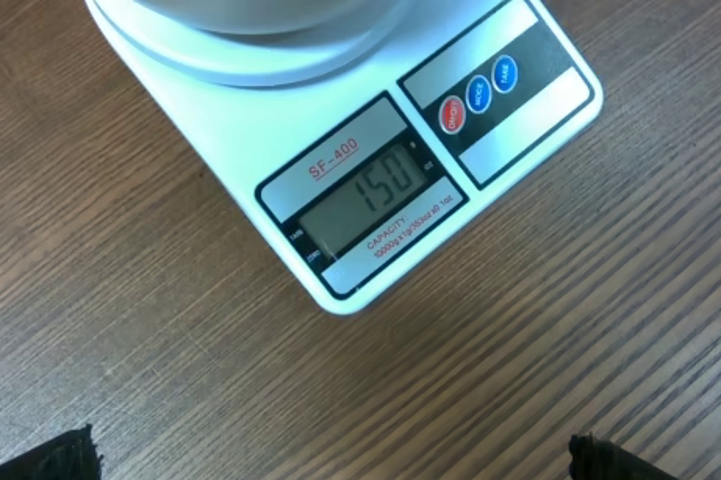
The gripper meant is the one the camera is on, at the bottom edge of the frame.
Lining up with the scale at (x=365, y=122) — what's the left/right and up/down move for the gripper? right: 0.3 in, up: 1.6 in
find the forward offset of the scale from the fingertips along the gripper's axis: about 5.4 in
